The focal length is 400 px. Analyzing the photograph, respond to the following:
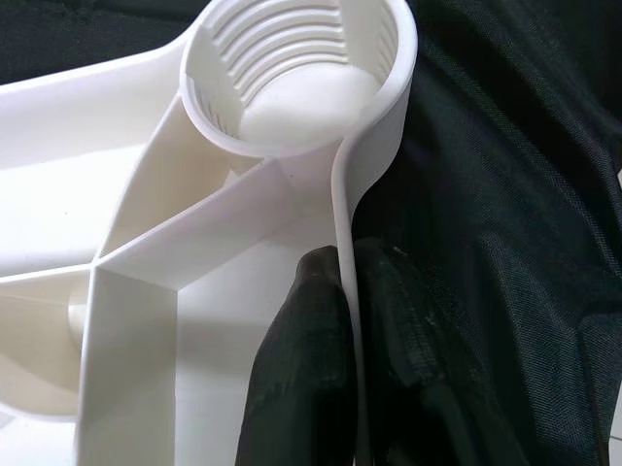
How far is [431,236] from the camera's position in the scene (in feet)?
0.377

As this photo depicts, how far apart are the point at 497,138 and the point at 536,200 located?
2.2 cm

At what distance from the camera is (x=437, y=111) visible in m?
0.121

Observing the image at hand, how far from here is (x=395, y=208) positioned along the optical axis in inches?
4.65

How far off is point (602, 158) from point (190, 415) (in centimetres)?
14.1

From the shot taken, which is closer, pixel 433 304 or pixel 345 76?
pixel 433 304

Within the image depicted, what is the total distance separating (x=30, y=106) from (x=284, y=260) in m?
0.106

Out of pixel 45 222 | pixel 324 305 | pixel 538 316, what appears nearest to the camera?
pixel 324 305

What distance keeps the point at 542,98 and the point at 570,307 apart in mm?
60

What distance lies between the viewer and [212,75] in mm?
116

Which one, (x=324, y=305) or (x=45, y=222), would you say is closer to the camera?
(x=324, y=305)

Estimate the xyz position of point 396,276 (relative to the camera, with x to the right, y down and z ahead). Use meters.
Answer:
(0.014, 0.008, 0.070)

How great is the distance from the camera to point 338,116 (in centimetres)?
12.4

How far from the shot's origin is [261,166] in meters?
0.091

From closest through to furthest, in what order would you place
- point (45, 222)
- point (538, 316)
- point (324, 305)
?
point (324, 305) < point (538, 316) < point (45, 222)

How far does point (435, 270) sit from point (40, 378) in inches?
4.75

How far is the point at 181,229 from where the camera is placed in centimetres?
10.2

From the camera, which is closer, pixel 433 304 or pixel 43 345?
pixel 433 304

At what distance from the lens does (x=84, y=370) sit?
95 millimetres

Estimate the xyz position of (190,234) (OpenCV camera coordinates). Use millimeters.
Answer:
(-33, 1, 105)

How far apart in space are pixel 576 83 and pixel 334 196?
9.2 centimetres

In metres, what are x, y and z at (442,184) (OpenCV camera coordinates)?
(0.038, -0.014, 0.117)

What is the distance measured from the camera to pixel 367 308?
69 millimetres
